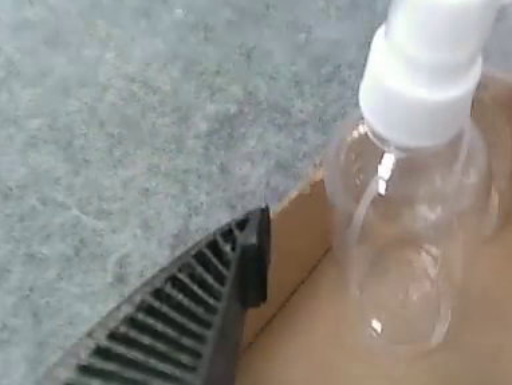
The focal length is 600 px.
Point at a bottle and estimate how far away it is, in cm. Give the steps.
Position in the image: (405, 162)
Edge pixels: (337, 132), (482, 140)
Span in pixels = √((482 - 337)² + (140 - 132)²) = 145 px
Actual span ≈ 3.7 cm
Depth = focal length · actual span / span in pixels = 600 · 3.7 / 145 = 15.3 cm
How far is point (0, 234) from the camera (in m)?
0.24
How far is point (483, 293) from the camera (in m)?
0.22
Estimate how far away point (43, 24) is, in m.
0.32
